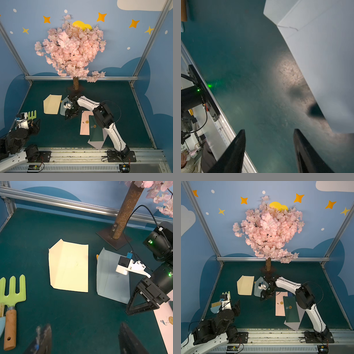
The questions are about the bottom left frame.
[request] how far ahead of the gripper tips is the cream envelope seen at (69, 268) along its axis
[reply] 11.6 inches
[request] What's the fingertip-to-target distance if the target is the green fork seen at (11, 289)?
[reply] 12.6 inches
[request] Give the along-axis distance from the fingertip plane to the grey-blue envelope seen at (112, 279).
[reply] 11.2 inches
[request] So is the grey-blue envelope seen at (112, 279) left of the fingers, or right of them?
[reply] right
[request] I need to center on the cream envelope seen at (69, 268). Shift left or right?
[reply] left
